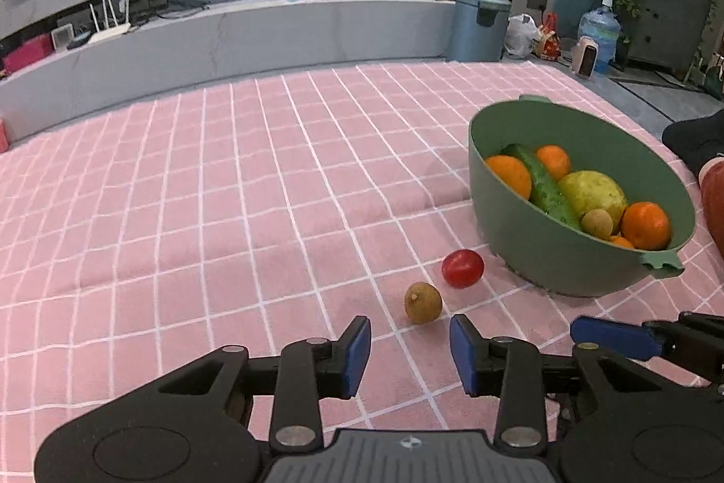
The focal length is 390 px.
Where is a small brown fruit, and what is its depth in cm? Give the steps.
Position in the image: (423, 302)
Opposite edges: (419, 282), (427, 323)
Size in pixels = sqrt((427 - 419)**2 + (323 - 282)**2) = 42 px
Real size ~ 2.6 cm
Depth = focal length * real size / size in pixels = 390 * 2.6 / 42 = 24.1 cm
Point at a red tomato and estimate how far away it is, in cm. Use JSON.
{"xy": [462, 268], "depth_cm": 25.6}
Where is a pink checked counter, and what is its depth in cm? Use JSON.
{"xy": [201, 198], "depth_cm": 30.6}
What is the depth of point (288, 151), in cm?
36.9
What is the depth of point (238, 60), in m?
1.421
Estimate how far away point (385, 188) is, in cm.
33.8
